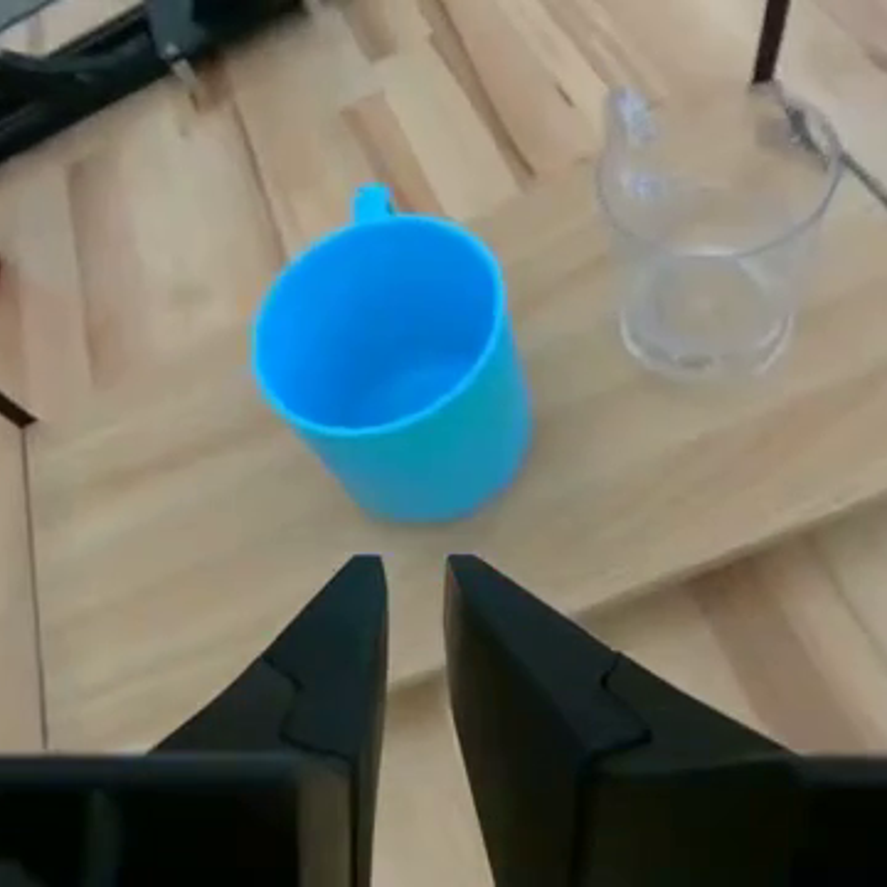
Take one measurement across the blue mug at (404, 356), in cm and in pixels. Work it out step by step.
True span ≈ 11.8 cm
Edge pixels: (309, 247), (514, 481)
Span in the image = √((514 - 309)² + (481 - 247)²) = 311 px
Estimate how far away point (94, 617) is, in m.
0.36
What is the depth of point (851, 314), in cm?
30.9
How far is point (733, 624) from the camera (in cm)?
31.3
